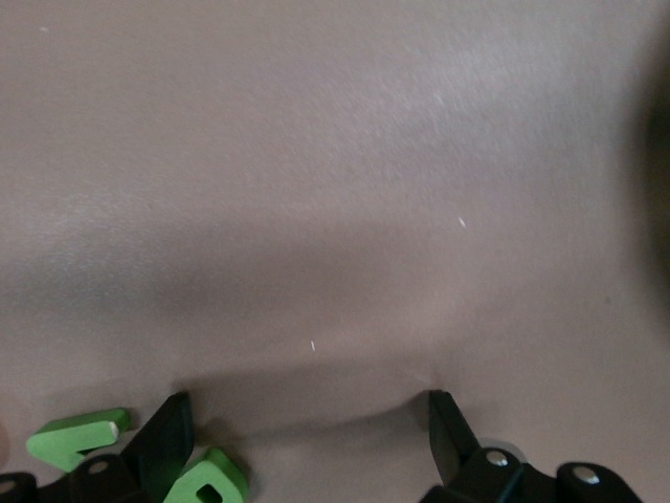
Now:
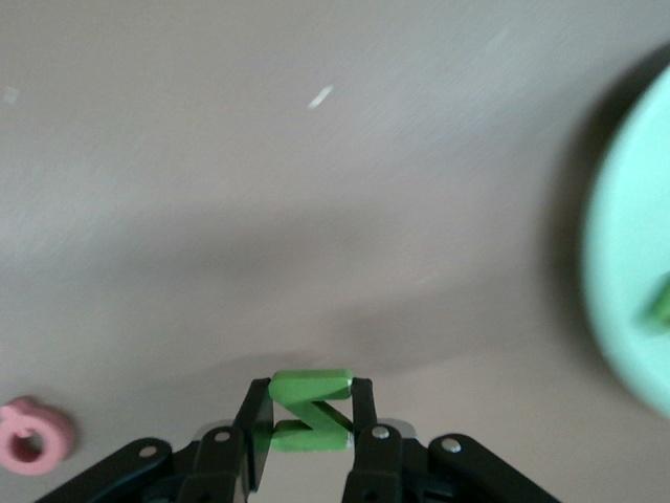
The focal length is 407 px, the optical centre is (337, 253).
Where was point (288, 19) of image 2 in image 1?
out of view
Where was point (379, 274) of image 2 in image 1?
[400, 211]
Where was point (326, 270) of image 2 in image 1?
[323, 207]
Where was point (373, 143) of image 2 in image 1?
[386, 16]
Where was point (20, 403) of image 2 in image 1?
out of view
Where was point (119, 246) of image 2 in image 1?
[29, 178]
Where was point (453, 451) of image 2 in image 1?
on the gripper
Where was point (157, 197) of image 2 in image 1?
[80, 105]
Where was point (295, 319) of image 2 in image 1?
[281, 280]
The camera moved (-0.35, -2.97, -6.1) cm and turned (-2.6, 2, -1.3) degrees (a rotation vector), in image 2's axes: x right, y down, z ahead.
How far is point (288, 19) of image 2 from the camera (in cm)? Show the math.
Same point in image 1: out of view, so can't triangulate
Depth ~ 17.4 cm
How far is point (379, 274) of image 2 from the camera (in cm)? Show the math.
Same point in image 1: (400, 211)
Lens distortion: small
Without the rotation = (400, 211) rotated by (2.6, -2, 1.3) degrees = (387, 194)
Disparity in y = 194 - 274 = -80 px
Pixels from centre = 194 - 253 = -59 px
Depth = (focal length * move down - pixels from centre * move ahead) / disparity = (407 * (-2.97) - (-59) * (-6.1)) / (-80) = (-1208.79 - 359.9) / (-80) = -1568.69 / (-80) = 19.6 cm
